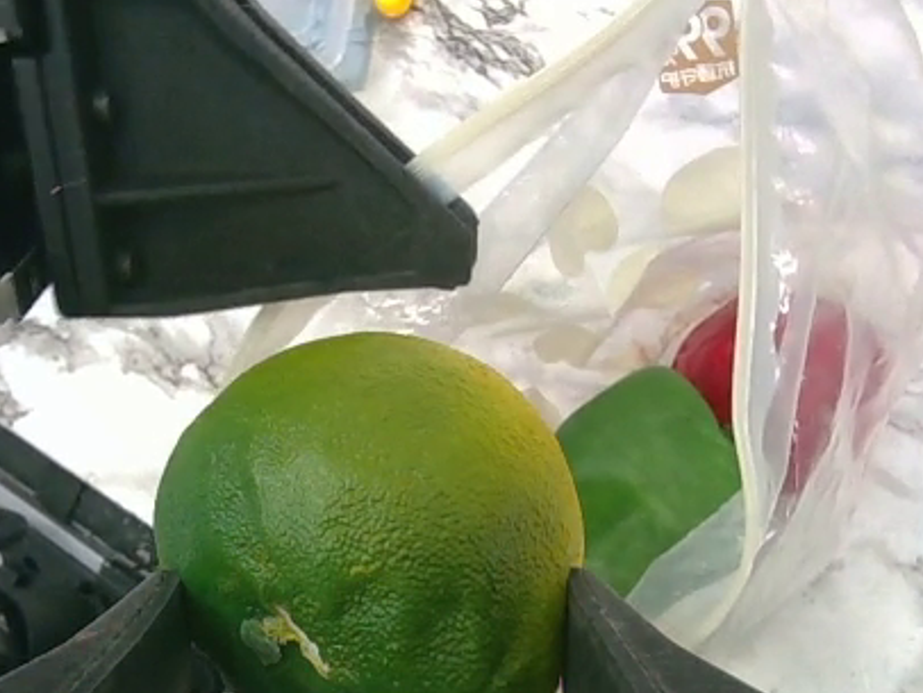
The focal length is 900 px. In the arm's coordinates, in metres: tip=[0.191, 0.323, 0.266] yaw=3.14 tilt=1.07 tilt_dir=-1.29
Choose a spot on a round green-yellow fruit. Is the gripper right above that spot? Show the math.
Round green-yellow fruit: at (369, 546)
Spot straight below the gripper: (383, 595)
Gap right in the image ~ 0.011 m
Gap up in the image ~ 0.007 m
Image right, in the arm's axes = (cos(yaw), sin(yaw)) = (cos(3.14), sin(3.14)) = (-1.000, 0.002)
Image up, in the arm's axes = (-sin(yaw), cos(yaw)) = (-0.002, -1.000)
Move = gap right * image right + gap up * image up = 0.011 * (-1.000, 0.002) + 0.007 * (-0.002, -1.000) = (-0.011, -0.007) m
Goal = tip + move = (0.191, 0.323) + (-0.011, -0.007) = (0.180, 0.316) m
Length of the move = sqrt((-0.011)**2 + (-0.007)**2) = 0.013 m
Lined up (within 0.02 m)? 0.013 < 0.02, so yes
